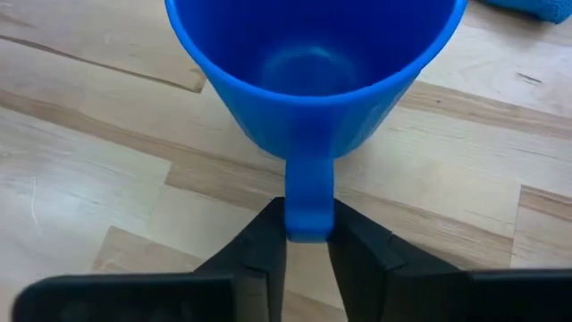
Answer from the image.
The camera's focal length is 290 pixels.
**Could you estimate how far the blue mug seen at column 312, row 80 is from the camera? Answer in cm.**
16.1 cm

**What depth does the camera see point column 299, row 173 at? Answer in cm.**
9.3 cm

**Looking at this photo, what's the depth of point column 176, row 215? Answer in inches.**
6.3 in

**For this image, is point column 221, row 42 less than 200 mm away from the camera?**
Yep

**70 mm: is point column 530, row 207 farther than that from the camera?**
Yep

